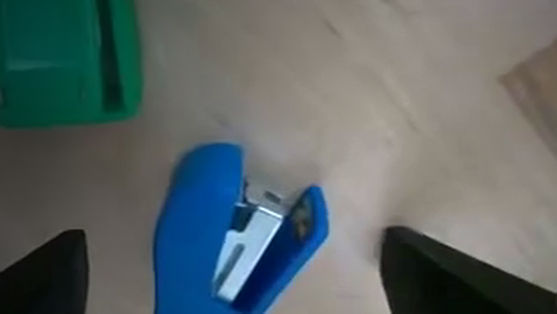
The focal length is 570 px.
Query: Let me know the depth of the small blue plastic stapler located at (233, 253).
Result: Approximately 9.9 centimetres.
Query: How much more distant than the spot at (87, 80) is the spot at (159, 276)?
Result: Approximately 2.4 centimetres.
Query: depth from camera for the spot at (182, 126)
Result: Approximately 9.7 centimetres.
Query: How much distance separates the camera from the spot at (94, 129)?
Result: Approximately 9.8 centimetres.
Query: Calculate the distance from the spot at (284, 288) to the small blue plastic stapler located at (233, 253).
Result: Approximately 1.1 centimetres.
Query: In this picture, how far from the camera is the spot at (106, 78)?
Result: Approximately 8.0 centimetres.
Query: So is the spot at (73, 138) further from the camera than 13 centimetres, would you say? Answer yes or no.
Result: No.
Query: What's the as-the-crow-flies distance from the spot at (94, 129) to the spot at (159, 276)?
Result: Approximately 2.8 centimetres.
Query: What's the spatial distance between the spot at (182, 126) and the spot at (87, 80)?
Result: Approximately 2.5 centimetres.
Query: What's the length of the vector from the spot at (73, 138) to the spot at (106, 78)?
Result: Approximately 2.3 centimetres.
